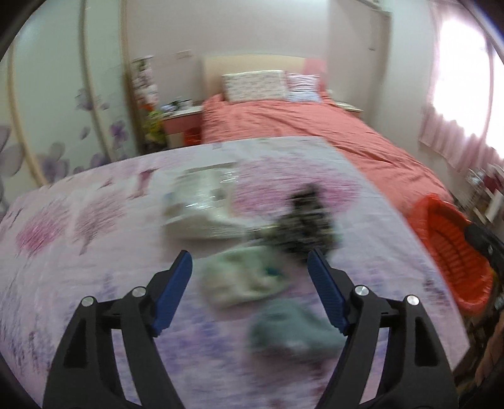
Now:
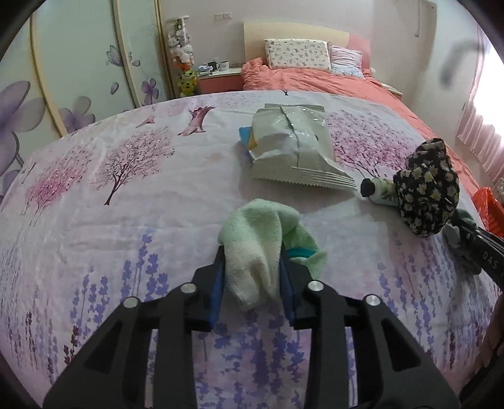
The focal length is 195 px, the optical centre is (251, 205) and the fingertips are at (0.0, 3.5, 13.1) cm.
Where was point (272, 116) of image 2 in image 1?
[187, 183]
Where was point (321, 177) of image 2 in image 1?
[209, 232]
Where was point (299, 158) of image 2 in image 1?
[197, 218]
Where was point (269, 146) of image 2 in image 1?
[178, 211]
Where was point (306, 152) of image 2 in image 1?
[202, 213]
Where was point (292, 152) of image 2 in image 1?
[193, 214]
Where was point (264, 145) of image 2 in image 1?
[173, 212]
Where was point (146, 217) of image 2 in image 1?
[108, 263]
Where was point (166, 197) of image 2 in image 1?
[120, 249]
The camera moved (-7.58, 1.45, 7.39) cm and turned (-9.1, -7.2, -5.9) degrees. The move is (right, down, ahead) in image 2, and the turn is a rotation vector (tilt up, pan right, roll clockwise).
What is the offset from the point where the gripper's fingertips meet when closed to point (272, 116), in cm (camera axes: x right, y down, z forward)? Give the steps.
Match in image 1: (187, 183)
Lens distortion: too large to triangulate
Depth ≈ 18.4 cm
Right of the camera ≈ 2.2 cm
Down from the camera ≈ -9.1 cm
From the fingertips = (right, down, depth) - fingertips = (2.2, -9.1, 18.4) - (0.0, 3.5, 13.1) = (2.2, -12.6, 5.3) cm
Would closing now pinch that exact spot? no
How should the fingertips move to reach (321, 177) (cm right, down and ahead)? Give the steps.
Match in image 1: (209, 232)
Lens distortion: small
Corrected for the turn = (209, 232) rotated by (9.1, 7.2, 5.9) degrees = (233, 198)
Shift in x = 233 - 321 = -88 px
Pixels from centre = 233 - 251 = -18 px
Depth = (focal length × move right - pixels from centre × move ahead) / shift = (195 × (-7.58) - (-18) × 7.39) / (-88) = (-1478.1 - (-133.02)) / (-88) = -1345.08 / (-88) = 15.3 cm
Right of the camera ≈ 5.8 cm
Down from the camera ≈ -2.3 cm
From the fingertips = (right, down, depth) - fingertips = (5.8, -2.3, 15.3) - (0.0, 3.5, 13.1) = (5.8, -5.8, 2.2) cm
Would closing now pinch that exact spot? no
